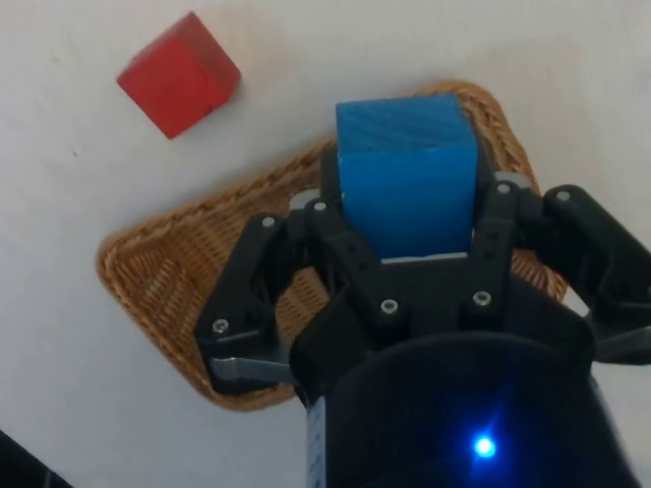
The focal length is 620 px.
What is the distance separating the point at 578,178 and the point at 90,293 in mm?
403

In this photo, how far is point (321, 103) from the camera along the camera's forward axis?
425 millimetres

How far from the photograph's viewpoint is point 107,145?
0.450 metres

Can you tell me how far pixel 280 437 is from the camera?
0.636 meters

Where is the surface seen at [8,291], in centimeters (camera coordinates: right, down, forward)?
(-27.3, 3.1, 53.3)

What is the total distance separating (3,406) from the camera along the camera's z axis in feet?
2.038

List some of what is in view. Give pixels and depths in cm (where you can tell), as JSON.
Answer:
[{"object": "basket", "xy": [174, 295], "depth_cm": 48.5}, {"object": "blue cube", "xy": [407, 174]}]

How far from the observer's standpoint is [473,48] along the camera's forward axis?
15.80 inches

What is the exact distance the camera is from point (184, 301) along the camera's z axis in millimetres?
493

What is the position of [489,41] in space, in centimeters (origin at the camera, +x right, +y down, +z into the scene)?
(10.4, -13.7, 39.8)

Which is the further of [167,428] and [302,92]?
[167,428]

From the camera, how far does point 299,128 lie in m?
0.437

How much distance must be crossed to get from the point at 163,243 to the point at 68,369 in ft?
0.646

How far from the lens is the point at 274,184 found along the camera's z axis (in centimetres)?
39.3

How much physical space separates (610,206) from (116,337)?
0.427m

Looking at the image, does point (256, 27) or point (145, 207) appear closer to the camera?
point (256, 27)

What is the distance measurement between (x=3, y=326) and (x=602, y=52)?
1.734 feet

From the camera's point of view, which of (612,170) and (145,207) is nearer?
(612,170)
